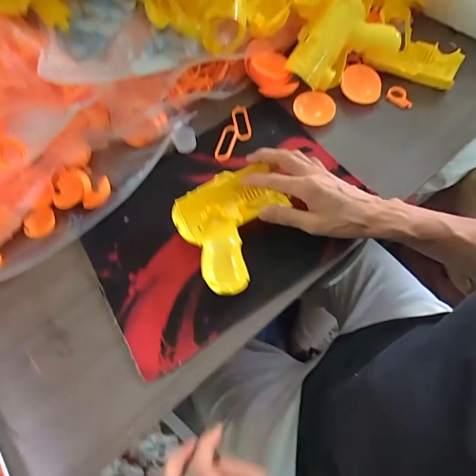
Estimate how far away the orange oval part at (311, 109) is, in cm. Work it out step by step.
Edge pixels: (292, 109), (336, 109)
True size ≈ 5.8 cm
Size in pixels = 336 − 292 = 44 px
Focal length ≈ 350 px
Distance from the camera = focal length × true size ÷ size in pixels = 350 × 5.8 ÷ 44 = 46.1 cm
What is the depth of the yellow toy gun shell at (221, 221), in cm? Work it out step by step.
Edge pixels: (200, 259), (291, 204)
True size ≈ 11.9 cm
Size in pixels = √((291 − 200)² + (259 − 204)²) = 106 px
Distance from the camera = focal length × true size ÷ size in pixels = 350 × 11.9 ÷ 106 = 39.3 cm
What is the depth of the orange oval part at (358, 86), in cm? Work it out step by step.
Edge pixels: (361, 63), (361, 105)
True size ≈ 5.8 cm
Size in pixels = 105 − 63 = 42 px
Distance from the camera = focal length × true size ÷ size in pixels = 350 × 5.8 ÷ 42 = 48.3 cm
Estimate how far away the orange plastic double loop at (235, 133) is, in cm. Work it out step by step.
Edge pixels: (245, 107), (218, 161)
True size ≈ 8.1 cm
Size in pixels = √((245 − 218)² + (161 − 107)²) = 60 px
Distance from the camera = focal length × true size ÷ size in pixels = 350 × 8.1 ÷ 60 = 47.2 cm
